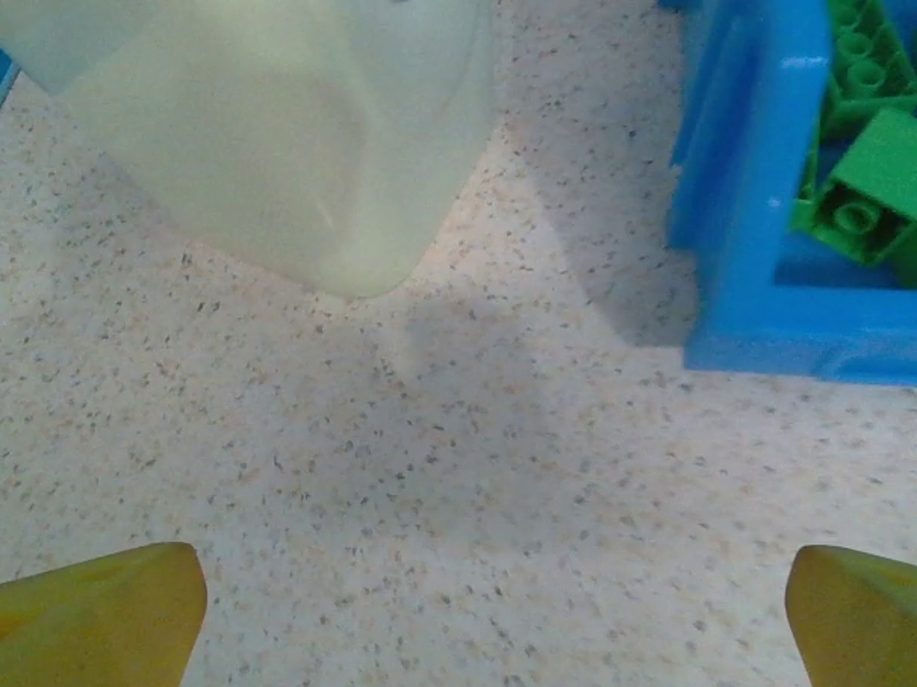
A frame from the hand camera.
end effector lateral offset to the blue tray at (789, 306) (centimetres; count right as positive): 8.1
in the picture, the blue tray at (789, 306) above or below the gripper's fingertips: above
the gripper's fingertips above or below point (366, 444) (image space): below
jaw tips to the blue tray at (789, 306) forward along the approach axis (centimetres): 8.4
